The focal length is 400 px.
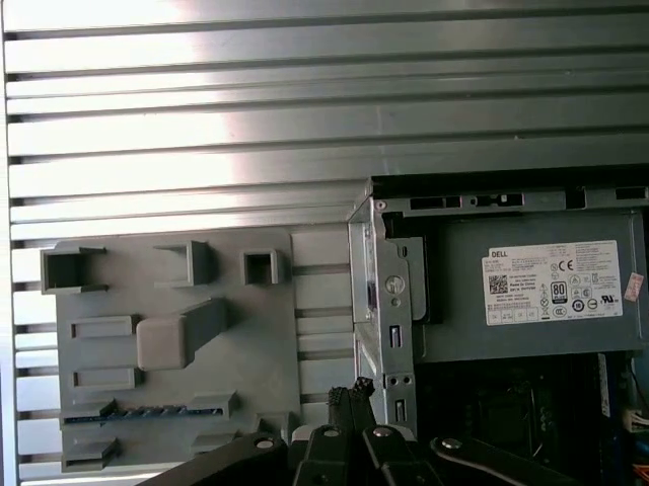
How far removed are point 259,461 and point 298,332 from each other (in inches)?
10.78

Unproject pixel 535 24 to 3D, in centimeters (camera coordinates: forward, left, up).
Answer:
(38.7, -20.7, 21.8)

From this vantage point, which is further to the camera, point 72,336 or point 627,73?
point 627,73

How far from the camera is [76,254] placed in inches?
14.34

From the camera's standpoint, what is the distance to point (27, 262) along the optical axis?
37.5 centimetres

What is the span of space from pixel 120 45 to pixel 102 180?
0.132 metres

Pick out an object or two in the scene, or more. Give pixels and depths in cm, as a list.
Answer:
- ram (142,411): 35.7 cm
- power supply (537,294): 22.1 cm
- bare desk (304,100): 38.2 cm
- holder (254,343): 36.9 cm

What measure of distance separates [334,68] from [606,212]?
26.7 centimetres

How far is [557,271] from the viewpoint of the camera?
8.71 inches

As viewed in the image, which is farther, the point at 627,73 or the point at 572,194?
the point at 627,73

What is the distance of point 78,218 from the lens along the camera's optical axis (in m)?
0.377

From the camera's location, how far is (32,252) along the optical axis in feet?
1.230

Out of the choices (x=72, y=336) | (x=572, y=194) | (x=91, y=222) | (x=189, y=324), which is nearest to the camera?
(x=572, y=194)

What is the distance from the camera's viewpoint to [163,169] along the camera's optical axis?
379 mm

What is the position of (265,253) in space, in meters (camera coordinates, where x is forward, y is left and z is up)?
(0.335, 0.048, -0.004)

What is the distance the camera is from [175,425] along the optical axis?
1.192ft

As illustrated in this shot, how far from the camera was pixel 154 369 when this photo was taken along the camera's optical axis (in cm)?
22.9

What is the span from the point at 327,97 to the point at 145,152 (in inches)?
7.09
